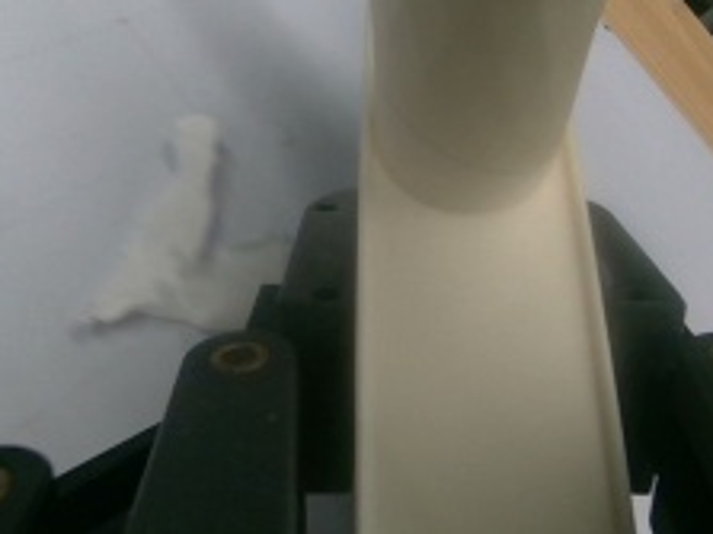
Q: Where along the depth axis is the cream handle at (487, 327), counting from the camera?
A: About 80mm
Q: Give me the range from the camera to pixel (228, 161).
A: About 149mm
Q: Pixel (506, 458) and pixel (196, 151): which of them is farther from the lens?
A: Pixel (196, 151)
